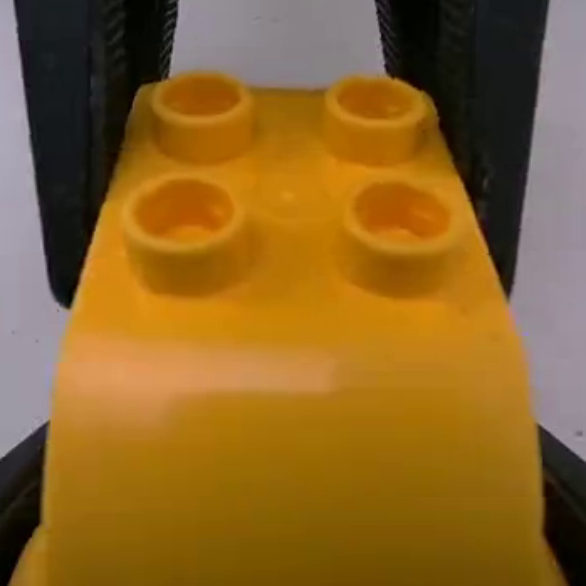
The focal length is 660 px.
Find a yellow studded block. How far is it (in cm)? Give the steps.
Position in the image: (293, 420)
Edge pixels: (66, 339), (516, 339)
Size in pixels = 516 − 66 = 450 px
Actual size ≈ 3.4 cm
Depth = focal length × actual size ÷ size in pixels = 660 × 3.4 ÷ 450 = 5.0 cm
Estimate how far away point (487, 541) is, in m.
0.05
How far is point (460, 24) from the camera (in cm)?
6.4
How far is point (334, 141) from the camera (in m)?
0.07
